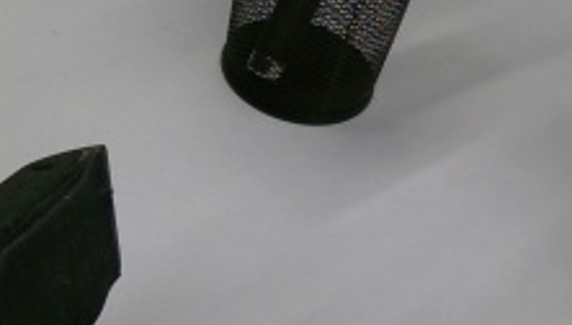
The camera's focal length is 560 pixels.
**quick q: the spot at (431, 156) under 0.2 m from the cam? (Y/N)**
N

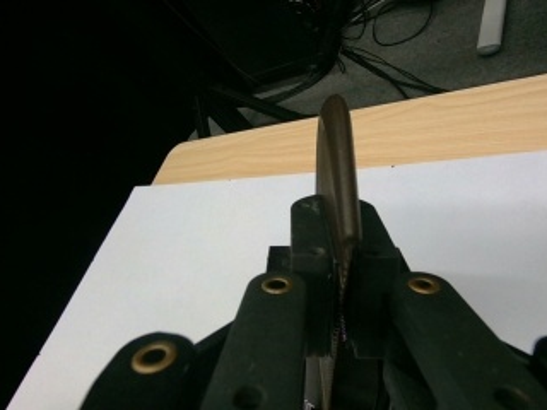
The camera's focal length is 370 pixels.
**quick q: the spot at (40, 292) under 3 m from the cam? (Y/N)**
Y

